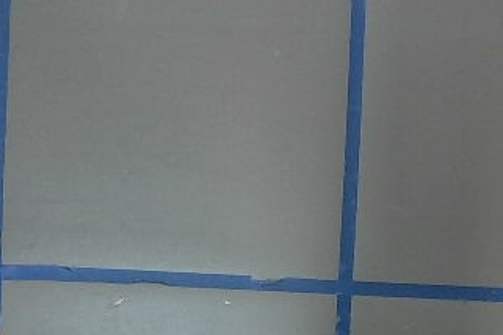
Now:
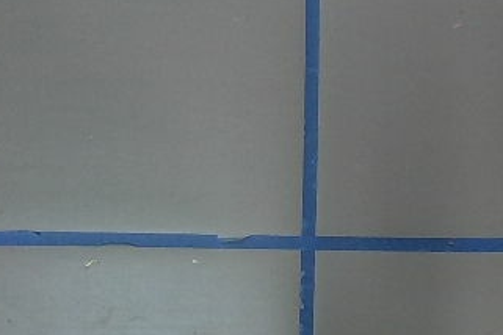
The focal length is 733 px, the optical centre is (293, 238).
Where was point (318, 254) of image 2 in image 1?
[355, 299]
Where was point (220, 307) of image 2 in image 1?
out of view
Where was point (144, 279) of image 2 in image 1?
[175, 319]
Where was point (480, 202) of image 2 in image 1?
out of view
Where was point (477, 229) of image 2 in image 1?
out of view
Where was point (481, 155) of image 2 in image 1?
out of view
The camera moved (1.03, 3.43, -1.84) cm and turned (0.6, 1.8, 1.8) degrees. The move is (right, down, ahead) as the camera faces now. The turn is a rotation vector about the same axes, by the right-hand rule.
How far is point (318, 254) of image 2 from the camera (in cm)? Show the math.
Match in image 1: (355, 299)
Lens distortion: small
Corrected for the turn = (355, 299) rotated by (-0.6, -1.8, -1.8) degrees = (334, 305)
Shift in y = 305 − 254 = 51 px
Pixels from centre = 305 − 238 = 67 px
Depth = (focal length × move down − pixels from centre × move ahead) ÷ shift = (733 × 3.43 − 67 × (-1.84)) ÷ 51 = (2514.19 − (-123.28)) ÷ 51 = 2637.47 ÷ 51 = 51.7 cm
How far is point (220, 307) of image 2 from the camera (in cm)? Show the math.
Match in image 1: out of view, so can't triangulate
Depth ≈ 51.7 cm
